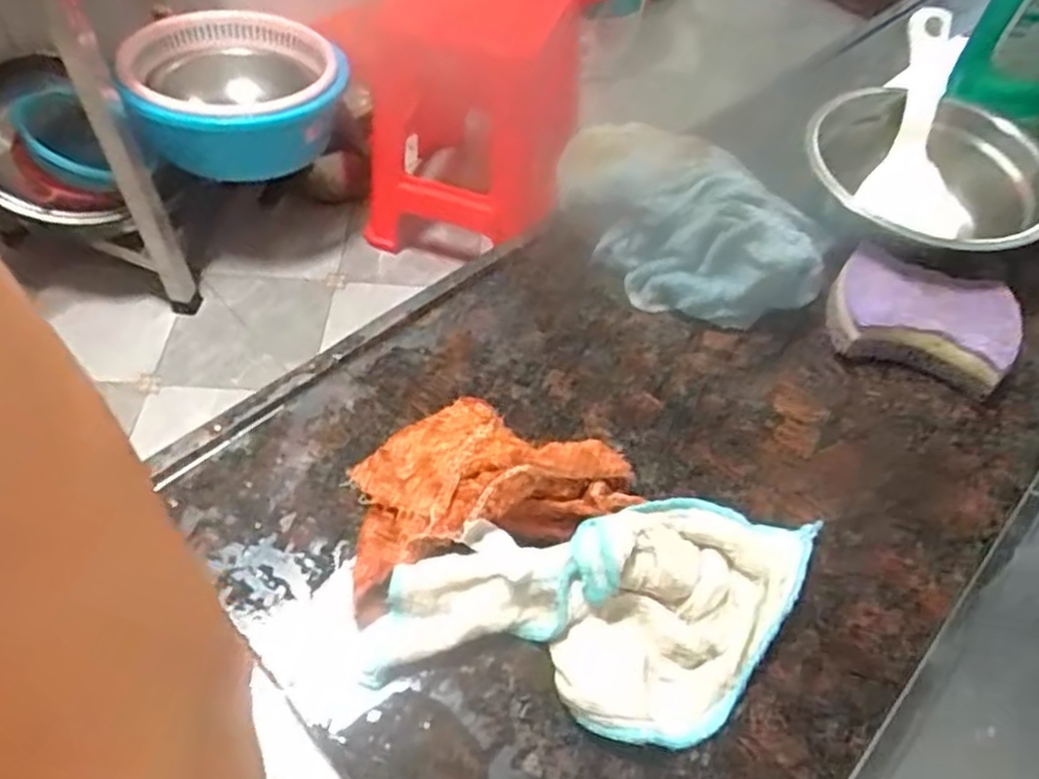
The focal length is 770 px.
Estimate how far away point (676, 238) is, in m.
0.442
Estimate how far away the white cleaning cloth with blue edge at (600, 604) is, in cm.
34.2
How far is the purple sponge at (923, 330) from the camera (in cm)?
46.1
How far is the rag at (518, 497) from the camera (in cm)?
37.8
